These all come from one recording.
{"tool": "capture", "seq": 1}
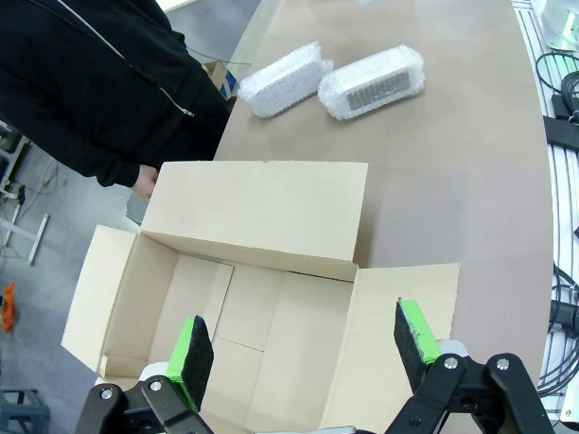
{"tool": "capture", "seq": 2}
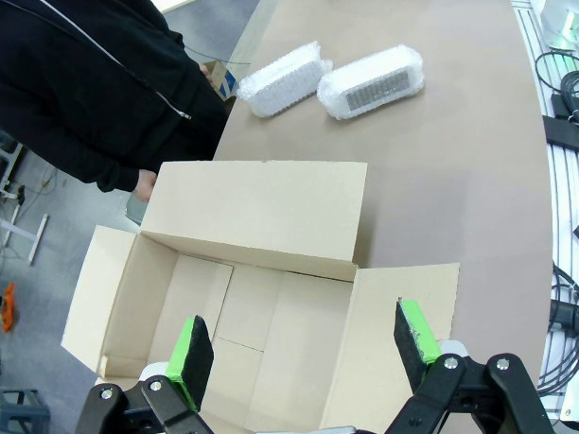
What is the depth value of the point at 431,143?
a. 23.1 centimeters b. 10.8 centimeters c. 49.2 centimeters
c.
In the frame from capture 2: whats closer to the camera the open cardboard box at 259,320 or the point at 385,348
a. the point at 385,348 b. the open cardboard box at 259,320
a.
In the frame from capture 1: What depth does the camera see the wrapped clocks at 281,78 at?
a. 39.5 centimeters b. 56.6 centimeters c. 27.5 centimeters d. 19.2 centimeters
b.
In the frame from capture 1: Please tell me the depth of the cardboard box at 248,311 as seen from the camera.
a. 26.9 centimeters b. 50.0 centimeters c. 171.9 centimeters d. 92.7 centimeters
b.
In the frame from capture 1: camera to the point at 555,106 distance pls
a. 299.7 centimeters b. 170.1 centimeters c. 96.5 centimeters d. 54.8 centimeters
d.
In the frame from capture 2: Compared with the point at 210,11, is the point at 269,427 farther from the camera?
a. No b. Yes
a.
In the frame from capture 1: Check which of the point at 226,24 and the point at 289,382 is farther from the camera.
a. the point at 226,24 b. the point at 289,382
a.
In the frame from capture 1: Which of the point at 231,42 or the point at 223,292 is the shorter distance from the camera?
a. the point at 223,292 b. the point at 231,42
a.
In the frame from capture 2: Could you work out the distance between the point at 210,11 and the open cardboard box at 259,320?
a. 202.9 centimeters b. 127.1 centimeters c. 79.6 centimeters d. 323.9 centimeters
d.
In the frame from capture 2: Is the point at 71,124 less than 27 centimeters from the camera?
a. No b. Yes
a.
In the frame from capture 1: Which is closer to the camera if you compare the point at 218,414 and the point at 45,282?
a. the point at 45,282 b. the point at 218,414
b.
